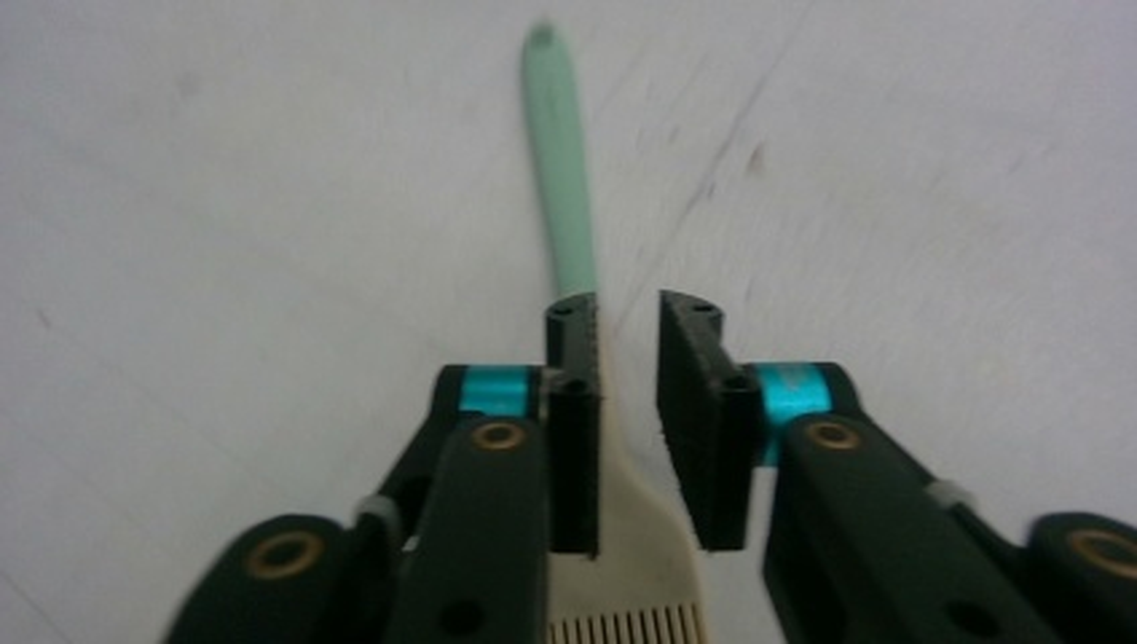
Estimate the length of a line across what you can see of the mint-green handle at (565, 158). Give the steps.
True size: about 1.4 cm
Endpoints: (536, 163), (583, 156)
Apparent size = sqrt((583 - 536)^2 + (163 - 156)^2) = 48 px
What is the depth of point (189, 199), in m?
0.18
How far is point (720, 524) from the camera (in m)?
0.08
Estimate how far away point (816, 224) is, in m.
0.15
